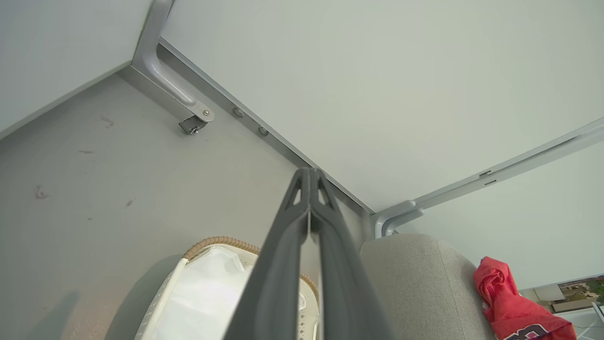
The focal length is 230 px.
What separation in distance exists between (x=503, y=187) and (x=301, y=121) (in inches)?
28.46

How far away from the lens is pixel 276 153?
0.820 meters

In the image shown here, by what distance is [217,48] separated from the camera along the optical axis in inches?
23.02

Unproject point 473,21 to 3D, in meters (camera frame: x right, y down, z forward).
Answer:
(0.361, -0.298, 0.467)

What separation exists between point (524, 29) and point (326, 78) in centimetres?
43.7

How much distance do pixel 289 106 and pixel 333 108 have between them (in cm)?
12.6

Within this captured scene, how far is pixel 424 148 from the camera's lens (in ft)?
2.319

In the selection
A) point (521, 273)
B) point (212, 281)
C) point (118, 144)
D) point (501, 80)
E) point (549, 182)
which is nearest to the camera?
point (212, 281)

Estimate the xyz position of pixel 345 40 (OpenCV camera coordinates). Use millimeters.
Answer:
(101, -284, 533)

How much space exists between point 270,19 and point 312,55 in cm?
12.6

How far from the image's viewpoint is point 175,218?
486 millimetres

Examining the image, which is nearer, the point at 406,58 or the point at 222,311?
the point at 222,311

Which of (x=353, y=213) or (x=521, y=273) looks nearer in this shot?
(x=353, y=213)

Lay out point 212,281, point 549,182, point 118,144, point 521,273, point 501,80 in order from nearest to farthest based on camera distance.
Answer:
point 212,281
point 118,144
point 501,80
point 549,182
point 521,273

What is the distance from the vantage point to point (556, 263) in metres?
1.004

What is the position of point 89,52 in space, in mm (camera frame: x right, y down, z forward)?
(-343, -178, 351)

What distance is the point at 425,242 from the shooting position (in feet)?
1.928

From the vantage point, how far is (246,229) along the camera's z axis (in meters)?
0.592

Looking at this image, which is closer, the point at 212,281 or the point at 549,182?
the point at 212,281

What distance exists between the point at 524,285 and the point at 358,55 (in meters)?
1.497

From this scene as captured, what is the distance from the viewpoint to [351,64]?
0.568m

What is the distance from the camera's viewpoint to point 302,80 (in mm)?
613

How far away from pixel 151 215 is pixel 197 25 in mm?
458
